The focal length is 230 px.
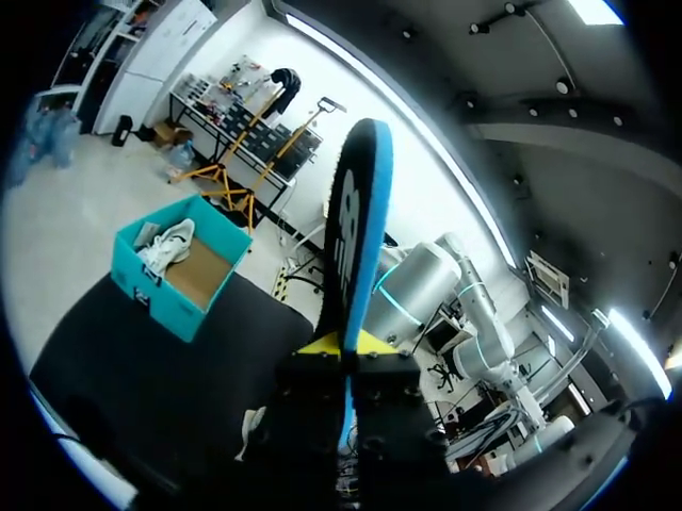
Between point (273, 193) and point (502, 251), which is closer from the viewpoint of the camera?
point (273, 193)

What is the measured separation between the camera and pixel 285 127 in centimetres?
259.9

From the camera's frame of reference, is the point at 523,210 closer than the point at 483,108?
No

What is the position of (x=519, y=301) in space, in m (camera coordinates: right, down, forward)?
(4.759, 1.398, 4.681)

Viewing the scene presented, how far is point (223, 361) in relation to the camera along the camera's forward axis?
47.3 centimetres

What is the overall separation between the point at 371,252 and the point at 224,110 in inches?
149.37

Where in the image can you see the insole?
(357, 213)

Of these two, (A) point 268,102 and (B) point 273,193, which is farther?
(B) point 273,193

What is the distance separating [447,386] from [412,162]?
4052mm

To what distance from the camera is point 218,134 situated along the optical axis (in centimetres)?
239.0

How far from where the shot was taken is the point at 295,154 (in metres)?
2.629

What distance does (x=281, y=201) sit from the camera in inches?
128.86

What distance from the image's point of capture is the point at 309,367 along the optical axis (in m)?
0.074

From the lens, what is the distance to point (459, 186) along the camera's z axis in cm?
352.1

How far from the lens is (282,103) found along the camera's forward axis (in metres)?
2.147

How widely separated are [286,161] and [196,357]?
266.4 centimetres

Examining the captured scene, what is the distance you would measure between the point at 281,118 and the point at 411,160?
2.080 meters

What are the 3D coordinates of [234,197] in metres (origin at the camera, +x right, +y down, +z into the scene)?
(-1.446, -0.698, 2.621)
